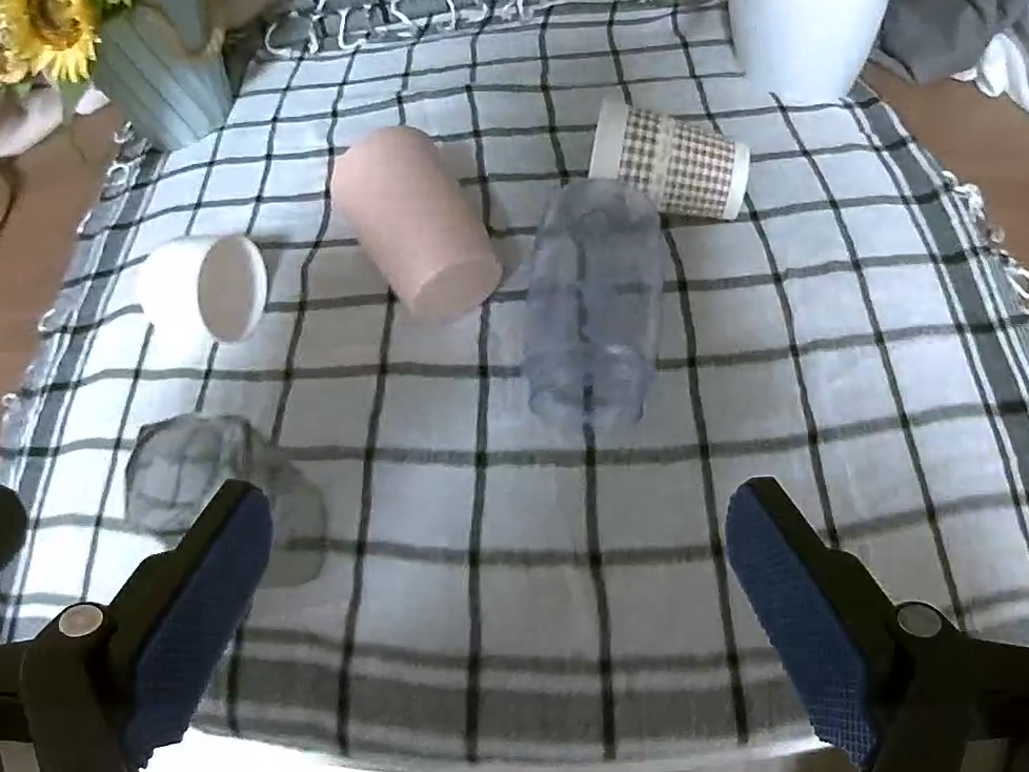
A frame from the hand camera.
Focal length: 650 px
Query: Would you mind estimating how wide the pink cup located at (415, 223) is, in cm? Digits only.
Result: 6.7
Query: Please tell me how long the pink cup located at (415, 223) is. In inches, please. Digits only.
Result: 4.9
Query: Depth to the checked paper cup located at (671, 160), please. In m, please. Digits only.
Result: 0.367
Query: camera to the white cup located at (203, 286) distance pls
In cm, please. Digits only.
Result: 35.8
